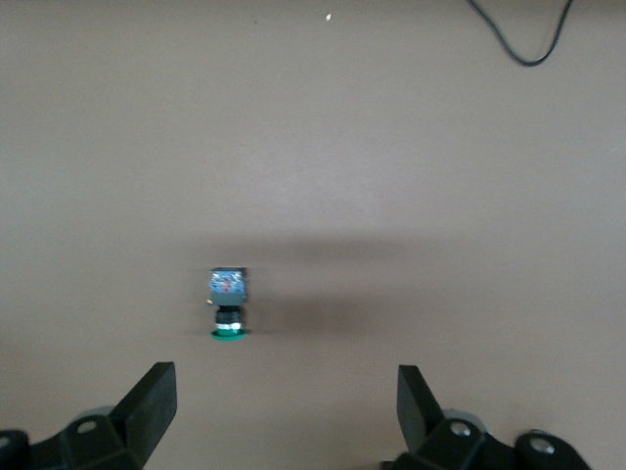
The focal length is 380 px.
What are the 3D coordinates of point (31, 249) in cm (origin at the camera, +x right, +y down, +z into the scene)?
(-33.3, 1.5, 44.0)

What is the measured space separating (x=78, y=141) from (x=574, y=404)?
0.66 meters

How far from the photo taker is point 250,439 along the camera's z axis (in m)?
0.46

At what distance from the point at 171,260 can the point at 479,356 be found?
37.9cm

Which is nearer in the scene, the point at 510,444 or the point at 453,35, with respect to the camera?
the point at 453,35

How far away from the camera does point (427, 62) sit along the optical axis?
0.42m

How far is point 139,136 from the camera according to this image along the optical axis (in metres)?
0.43

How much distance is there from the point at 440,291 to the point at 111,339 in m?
0.39

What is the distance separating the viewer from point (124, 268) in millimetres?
441

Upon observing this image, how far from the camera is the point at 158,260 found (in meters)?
0.44

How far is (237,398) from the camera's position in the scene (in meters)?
0.45

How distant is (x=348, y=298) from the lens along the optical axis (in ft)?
1.45

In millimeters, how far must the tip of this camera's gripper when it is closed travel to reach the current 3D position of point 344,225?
283

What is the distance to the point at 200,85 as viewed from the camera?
422 millimetres

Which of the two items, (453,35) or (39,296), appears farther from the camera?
(39,296)

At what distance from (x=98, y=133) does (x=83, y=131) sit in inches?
0.67

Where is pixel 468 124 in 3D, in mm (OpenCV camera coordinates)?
(171, -125, 423)

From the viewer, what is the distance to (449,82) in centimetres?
41.9

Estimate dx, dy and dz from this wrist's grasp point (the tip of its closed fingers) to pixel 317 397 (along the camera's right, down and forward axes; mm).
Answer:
(13, 132, 287)

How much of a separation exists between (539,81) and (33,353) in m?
0.67

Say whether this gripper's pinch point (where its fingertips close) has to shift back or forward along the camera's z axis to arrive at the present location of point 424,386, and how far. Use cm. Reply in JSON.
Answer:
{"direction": "back", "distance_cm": 3.4}

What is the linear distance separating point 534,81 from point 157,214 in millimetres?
451

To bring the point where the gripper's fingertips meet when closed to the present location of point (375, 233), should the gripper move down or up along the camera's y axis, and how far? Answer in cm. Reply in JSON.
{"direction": "up", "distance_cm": 6.3}

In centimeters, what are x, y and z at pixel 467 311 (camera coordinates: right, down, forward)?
(17.7, 8.8, 44.1)
